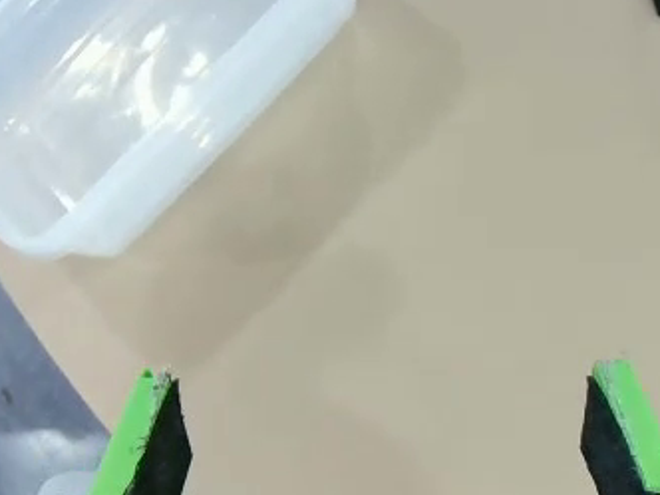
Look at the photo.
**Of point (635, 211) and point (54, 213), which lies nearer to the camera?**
point (635, 211)

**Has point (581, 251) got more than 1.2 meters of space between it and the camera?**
no

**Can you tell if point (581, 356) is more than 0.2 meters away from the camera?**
yes

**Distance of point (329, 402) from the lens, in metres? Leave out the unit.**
0.501

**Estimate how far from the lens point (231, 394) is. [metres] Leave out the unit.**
0.516

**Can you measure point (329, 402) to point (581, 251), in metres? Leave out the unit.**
0.207

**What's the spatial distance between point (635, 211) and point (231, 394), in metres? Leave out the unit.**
0.320

